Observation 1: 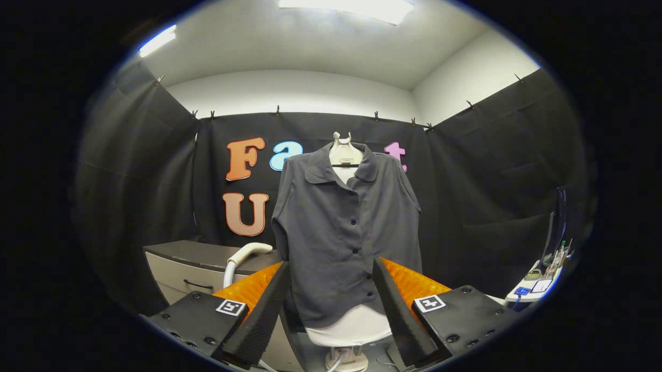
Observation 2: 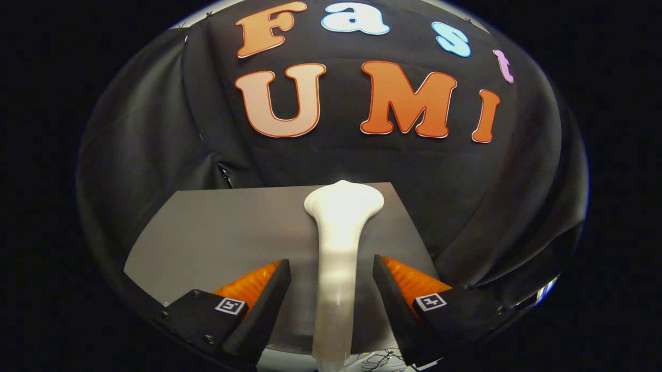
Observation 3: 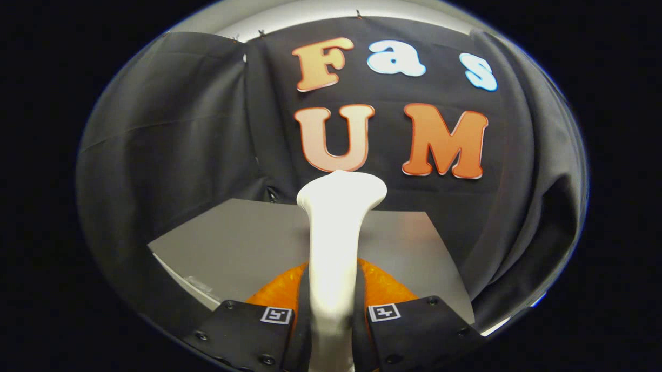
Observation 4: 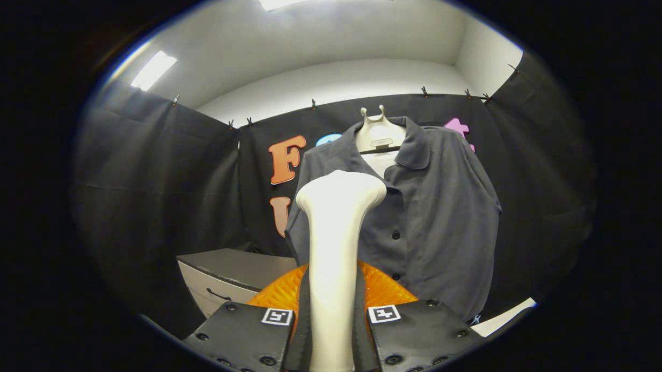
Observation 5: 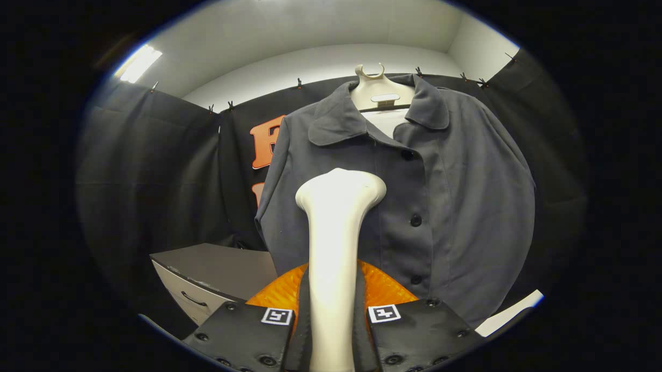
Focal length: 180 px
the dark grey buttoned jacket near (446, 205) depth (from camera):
18.7 centimeters
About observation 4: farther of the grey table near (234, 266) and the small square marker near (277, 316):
The grey table
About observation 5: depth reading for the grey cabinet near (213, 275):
30.4 centimeters
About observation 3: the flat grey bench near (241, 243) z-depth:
24.1 centimeters
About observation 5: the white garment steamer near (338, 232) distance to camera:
12.1 centimeters
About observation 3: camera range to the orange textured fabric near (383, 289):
8.7 centimeters
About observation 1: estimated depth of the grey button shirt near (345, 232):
47.1 centimeters
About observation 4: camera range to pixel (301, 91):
179.7 centimeters
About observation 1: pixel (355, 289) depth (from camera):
41.6 centimeters
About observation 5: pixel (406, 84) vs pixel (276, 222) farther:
Pixel (406, 84)
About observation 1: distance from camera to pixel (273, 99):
176.1 centimeters
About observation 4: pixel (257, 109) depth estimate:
185.6 centimeters
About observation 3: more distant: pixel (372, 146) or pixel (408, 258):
Pixel (372, 146)
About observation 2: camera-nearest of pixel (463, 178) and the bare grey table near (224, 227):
The bare grey table near (224, 227)
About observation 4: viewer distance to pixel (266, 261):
55.8 centimeters
